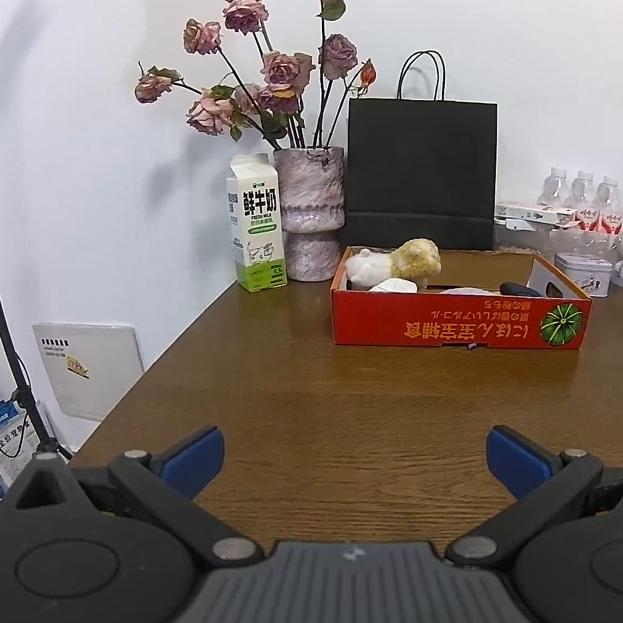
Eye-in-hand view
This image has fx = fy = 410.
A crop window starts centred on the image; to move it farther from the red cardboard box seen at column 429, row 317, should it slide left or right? Left.
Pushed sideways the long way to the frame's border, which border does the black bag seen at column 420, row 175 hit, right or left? Left.
